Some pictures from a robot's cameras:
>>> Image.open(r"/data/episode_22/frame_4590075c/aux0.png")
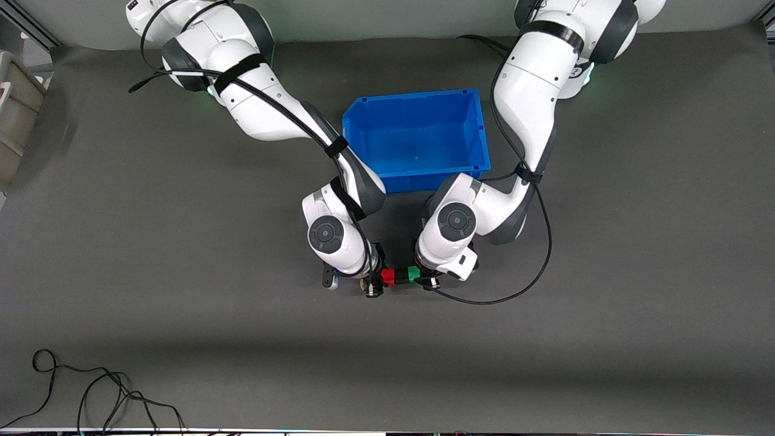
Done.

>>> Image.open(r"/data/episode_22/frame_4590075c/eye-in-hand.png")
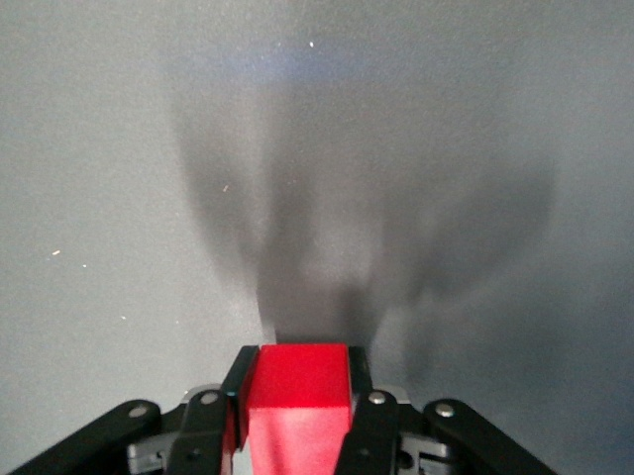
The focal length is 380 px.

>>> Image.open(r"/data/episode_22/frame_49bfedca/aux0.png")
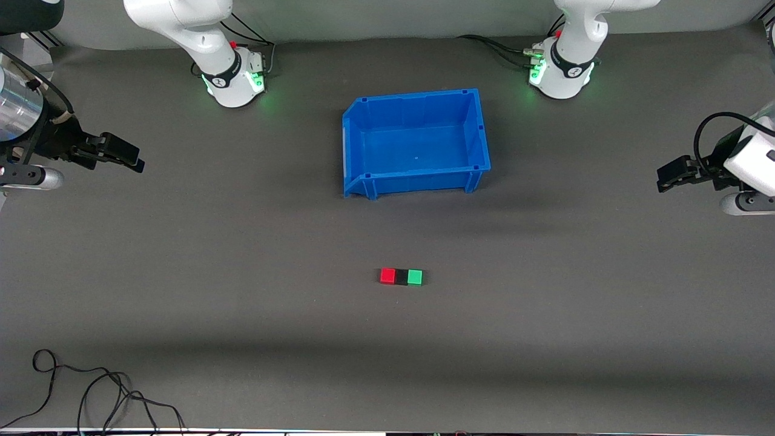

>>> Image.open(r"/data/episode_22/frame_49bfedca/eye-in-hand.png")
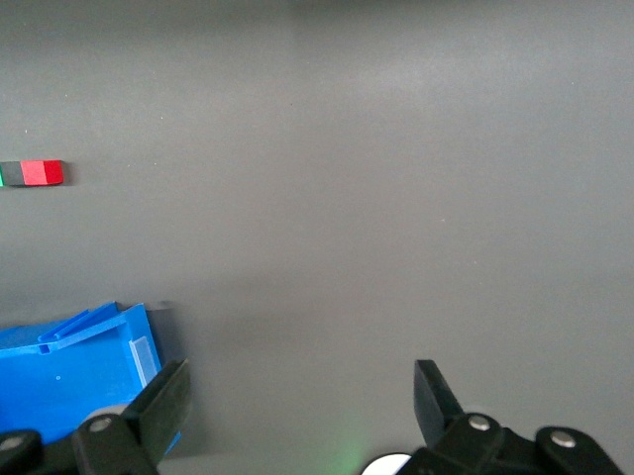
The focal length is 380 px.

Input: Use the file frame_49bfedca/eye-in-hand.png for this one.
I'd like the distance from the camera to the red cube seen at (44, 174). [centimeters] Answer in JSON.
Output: {"value_cm": 55.5}
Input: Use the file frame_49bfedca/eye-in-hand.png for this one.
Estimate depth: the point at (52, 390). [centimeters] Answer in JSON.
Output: {"value_cm": 68.1}
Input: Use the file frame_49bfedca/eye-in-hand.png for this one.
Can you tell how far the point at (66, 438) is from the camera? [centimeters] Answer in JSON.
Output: {"value_cm": 10.6}
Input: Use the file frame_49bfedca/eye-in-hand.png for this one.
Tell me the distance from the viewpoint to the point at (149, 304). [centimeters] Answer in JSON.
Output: {"value_cm": 64.4}
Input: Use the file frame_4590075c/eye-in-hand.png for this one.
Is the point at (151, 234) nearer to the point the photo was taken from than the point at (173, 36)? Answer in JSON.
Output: {"value": false}
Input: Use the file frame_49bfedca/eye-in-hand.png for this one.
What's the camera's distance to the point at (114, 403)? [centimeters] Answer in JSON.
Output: {"value_cm": 68.2}
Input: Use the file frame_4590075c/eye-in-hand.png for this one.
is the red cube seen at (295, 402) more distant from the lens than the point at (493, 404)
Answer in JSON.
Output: {"value": false}
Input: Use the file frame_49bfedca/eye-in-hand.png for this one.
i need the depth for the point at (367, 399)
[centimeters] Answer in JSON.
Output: {"value_cm": 66.6}
